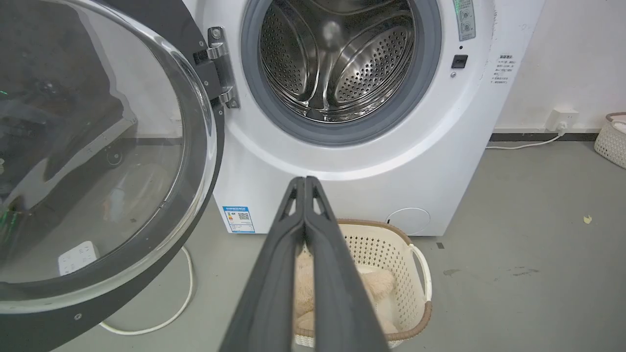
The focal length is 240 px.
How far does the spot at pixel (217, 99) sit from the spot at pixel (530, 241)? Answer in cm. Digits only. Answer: 88.8
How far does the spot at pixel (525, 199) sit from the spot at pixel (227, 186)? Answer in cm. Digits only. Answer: 95.0
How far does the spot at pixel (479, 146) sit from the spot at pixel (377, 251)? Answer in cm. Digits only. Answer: 31.6
